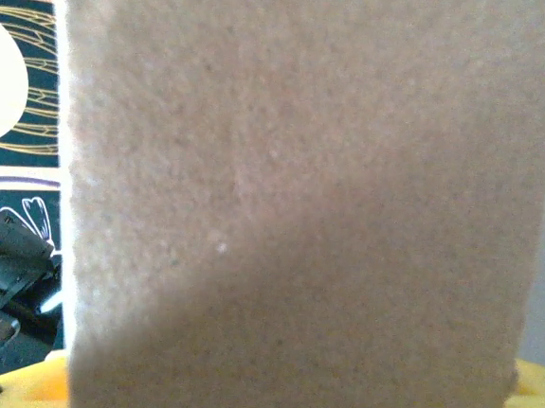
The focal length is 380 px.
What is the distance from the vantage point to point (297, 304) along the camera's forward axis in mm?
60

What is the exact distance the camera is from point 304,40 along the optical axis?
5.4 centimetres

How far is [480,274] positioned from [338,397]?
0.102ft

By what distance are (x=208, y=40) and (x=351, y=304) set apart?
1.80 inches

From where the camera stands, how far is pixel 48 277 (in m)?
0.34

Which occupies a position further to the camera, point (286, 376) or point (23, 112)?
point (23, 112)

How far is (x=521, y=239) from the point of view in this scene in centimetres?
6.0

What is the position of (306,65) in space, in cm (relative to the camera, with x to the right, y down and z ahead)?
(0.5, -2.0, 5.5)

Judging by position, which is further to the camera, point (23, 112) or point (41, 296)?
point (23, 112)

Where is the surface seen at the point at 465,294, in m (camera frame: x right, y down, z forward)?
(0.032, 0.015, 0.061)

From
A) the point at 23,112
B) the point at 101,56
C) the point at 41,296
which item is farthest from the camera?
the point at 23,112

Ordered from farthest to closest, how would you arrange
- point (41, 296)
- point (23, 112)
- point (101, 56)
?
point (23, 112) > point (41, 296) > point (101, 56)

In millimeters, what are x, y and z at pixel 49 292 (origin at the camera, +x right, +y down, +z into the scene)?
(-204, 82, 337)

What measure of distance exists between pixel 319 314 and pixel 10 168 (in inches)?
31.04

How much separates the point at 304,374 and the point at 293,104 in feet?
0.14

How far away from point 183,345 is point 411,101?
0.170 feet

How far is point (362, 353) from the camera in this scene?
6.2 cm

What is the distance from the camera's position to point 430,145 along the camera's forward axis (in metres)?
0.06

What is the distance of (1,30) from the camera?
2.186ft

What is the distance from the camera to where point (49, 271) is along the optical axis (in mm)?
336

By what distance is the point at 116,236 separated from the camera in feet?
0.18

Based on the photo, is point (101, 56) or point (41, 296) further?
point (41, 296)
